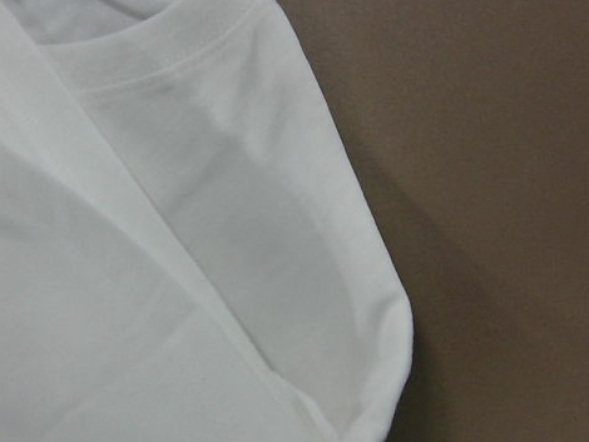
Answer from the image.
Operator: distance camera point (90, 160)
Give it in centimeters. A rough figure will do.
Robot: 22 centimetres
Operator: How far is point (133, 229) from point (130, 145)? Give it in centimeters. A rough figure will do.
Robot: 3 centimetres
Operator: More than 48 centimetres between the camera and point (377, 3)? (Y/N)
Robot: N
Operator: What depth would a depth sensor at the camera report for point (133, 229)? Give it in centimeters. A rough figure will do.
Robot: 21 centimetres
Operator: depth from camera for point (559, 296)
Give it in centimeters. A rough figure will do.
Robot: 20 centimetres
